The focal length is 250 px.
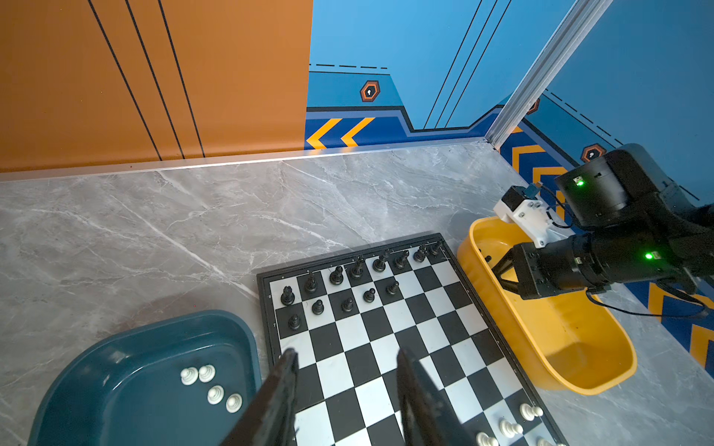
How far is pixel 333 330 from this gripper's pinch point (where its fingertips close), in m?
0.240

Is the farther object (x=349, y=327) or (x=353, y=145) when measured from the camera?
(x=353, y=145)

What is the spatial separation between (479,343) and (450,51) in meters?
0.521

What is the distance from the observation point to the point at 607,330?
367 millimetres

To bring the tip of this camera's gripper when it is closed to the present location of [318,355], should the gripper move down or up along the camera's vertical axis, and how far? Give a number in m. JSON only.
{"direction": "down", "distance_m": 0.103}

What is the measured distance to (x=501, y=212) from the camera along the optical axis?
1.257 feet

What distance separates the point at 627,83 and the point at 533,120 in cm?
18.2

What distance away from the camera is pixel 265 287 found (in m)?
0.334

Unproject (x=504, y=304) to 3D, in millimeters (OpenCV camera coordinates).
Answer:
(221, 114, 351)

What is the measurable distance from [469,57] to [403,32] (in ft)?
0.622

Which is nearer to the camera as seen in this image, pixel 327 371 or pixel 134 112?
pixel 327 371

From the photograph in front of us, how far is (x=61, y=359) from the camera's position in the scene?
26.7cm

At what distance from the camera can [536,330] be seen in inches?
15.62

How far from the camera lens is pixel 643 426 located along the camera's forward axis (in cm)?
34.8

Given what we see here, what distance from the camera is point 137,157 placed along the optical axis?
457 mm

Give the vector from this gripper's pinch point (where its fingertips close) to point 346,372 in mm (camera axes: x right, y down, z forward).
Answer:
(-1, 120, 201)

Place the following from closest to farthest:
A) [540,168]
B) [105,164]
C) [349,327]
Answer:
[349,327], [105,164], [540,168]

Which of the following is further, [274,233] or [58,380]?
[274,233]

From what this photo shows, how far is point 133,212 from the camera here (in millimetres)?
380

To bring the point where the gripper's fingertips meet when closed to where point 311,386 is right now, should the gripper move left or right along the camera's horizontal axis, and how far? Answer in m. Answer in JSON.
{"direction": "left", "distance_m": 0.040}

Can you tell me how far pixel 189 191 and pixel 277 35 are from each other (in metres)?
0.279

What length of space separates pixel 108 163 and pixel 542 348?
77.9 cm

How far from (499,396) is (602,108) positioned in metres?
0.616

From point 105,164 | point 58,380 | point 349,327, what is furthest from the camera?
point 105,164

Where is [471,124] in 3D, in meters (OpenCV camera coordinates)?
(0.355, -0.254, 0.719)

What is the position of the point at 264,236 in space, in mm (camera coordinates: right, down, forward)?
(-135, 27, 402)

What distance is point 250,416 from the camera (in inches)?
2.48
